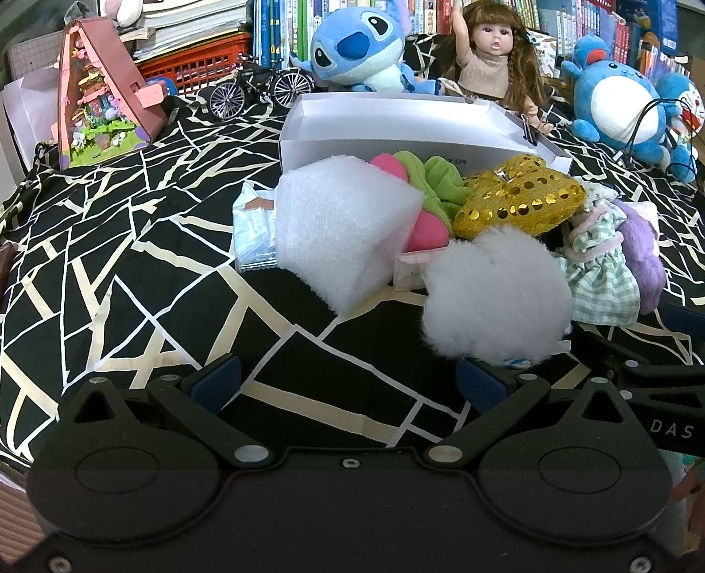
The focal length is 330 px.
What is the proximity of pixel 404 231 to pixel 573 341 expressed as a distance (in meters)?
0.11

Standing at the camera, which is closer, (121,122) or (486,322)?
(486,322)

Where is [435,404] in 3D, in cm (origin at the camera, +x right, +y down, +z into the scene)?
(3.7, 5.2, 13.7)

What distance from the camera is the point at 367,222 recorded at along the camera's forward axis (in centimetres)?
13.8

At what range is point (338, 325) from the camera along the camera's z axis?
0.17m

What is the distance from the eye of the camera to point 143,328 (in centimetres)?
16.2

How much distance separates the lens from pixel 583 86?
411 mm

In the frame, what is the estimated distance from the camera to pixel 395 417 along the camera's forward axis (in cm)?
13.3

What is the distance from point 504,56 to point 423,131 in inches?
9.46

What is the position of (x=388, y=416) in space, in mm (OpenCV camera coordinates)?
(15, 56, 133)

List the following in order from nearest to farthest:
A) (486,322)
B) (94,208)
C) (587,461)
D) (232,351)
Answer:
(587,461), (486,322), (232,351), (94,208)

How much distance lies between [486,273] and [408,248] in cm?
4.7

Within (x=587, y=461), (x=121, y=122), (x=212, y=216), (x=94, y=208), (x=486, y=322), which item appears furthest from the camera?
(x=121, y=122)

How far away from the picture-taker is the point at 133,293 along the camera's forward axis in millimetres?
180

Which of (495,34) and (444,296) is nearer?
(444,296)

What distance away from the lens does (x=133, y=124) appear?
368 mm

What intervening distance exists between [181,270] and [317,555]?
0.20m

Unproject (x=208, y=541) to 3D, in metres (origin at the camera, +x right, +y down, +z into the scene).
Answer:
(-0.022, 0.039, 0.036)

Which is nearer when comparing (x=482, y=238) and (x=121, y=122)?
(x=482, y=238)

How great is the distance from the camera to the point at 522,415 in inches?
2.79

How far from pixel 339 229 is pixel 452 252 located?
0.177 ft

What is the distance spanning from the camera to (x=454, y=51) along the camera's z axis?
442mm

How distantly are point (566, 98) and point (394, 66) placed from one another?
1.295 feet
